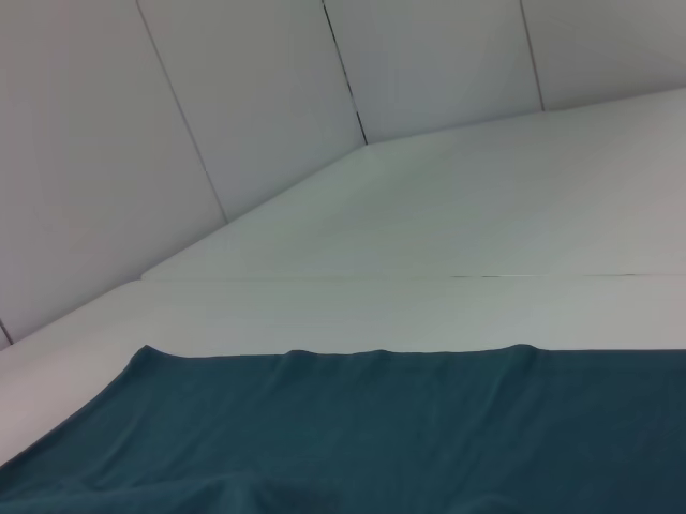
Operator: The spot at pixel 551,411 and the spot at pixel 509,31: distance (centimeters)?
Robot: 85.6 centimeters
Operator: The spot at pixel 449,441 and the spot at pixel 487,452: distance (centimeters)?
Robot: 2.7 centimeters
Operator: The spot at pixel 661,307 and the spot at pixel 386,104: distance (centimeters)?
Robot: 91.8 centimeters
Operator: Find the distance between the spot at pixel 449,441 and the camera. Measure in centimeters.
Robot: 37.6 centimeters
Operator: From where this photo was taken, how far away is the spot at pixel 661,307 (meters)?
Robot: 0.438 meters
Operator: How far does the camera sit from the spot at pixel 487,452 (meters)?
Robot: 0.356 meters
